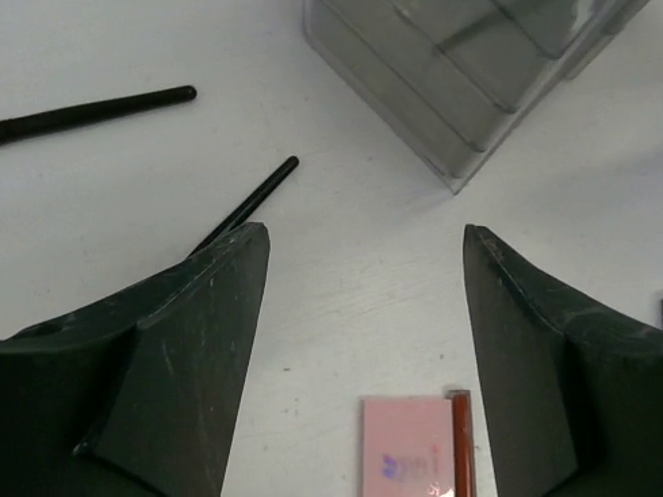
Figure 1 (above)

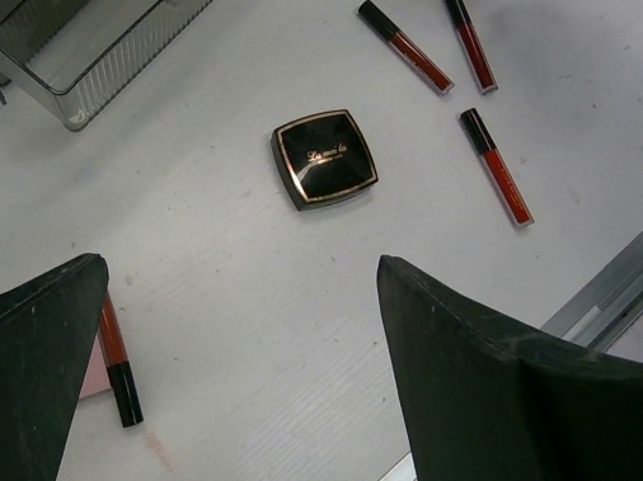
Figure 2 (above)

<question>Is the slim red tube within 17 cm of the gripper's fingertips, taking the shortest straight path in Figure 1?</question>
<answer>No</answer>
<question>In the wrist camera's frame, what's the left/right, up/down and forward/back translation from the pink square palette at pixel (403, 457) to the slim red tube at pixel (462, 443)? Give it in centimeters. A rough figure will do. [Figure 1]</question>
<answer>Right 3 cm; up 1 cm; forward 0 cm</answer>
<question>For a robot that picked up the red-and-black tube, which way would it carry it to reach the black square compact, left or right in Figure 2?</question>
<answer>Left</answer>
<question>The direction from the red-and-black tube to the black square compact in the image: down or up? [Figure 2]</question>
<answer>Down</answer>
